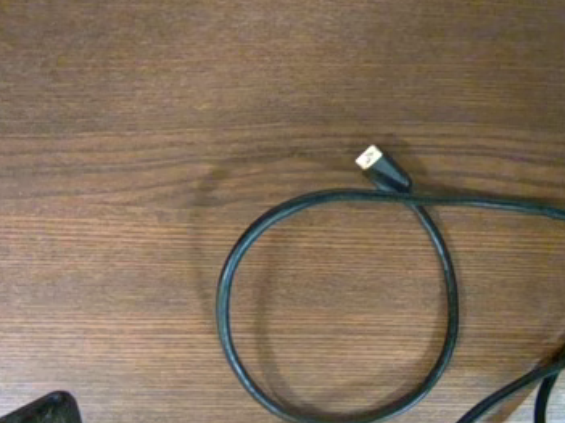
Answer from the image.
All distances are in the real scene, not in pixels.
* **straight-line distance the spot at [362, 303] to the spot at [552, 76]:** 15.5 centimetres
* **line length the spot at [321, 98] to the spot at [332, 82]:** 1.0 centimetres
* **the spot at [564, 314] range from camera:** 25.4 centimetres
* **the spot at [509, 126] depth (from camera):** 26.2 centimetres
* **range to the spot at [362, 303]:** 25.8 centimetres
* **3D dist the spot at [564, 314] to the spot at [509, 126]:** 10.2 centimetres
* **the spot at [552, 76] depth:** 26.3 centimetres
